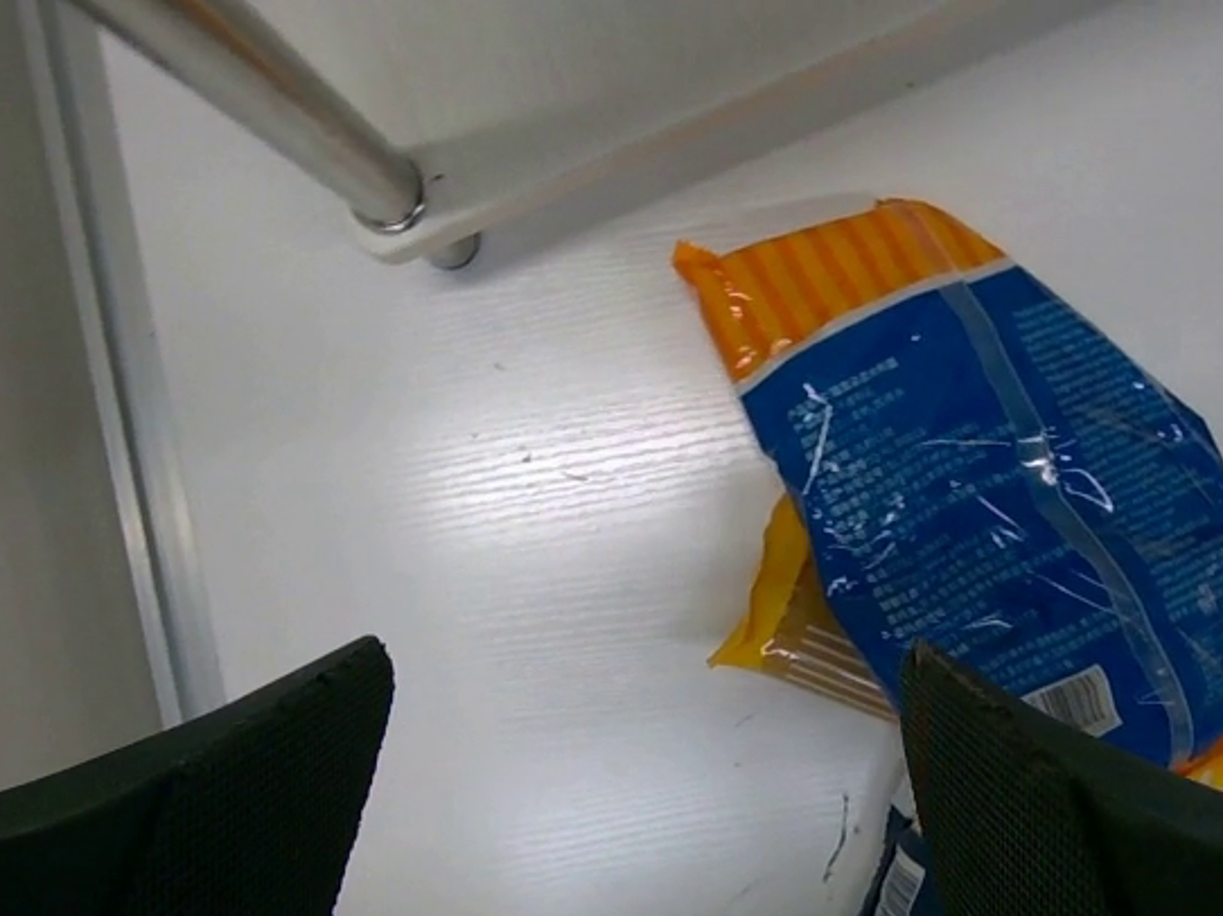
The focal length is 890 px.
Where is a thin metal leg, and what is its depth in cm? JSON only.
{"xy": [215, 46], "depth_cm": 19.4}
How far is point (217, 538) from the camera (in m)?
0.396
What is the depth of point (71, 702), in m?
0.408
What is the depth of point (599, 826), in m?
0.396
